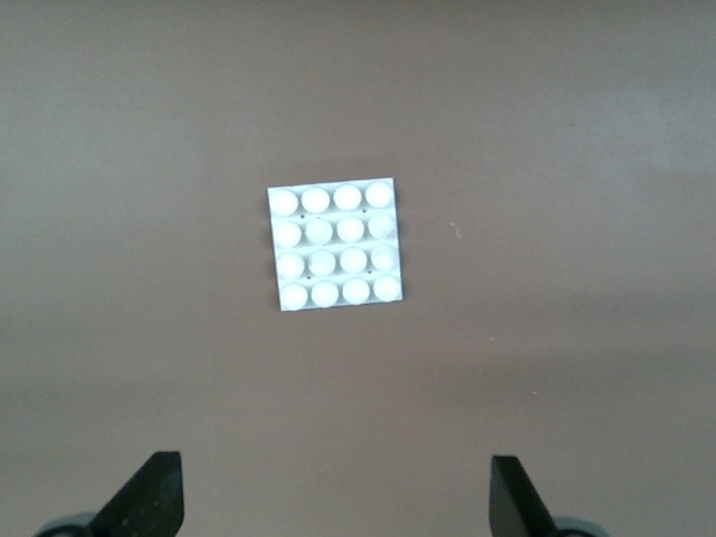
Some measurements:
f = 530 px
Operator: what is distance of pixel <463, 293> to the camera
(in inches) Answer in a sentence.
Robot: In this image, the depth of pixel <463, 293> is roughly 21.8 inches.
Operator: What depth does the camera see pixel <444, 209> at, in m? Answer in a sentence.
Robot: In this image, the depth of pixel <444, 209> is roughly 0.545 meters.
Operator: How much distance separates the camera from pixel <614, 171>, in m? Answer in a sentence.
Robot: Pixel <614, 171> sits 0.542 meters from the camera.
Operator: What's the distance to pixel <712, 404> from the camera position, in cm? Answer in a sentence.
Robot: The estimated depth of pixel <712, 404> from the camera is 57.2 centimeters.
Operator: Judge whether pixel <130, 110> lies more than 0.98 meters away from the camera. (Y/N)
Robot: N
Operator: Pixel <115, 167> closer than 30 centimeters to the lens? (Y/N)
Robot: N
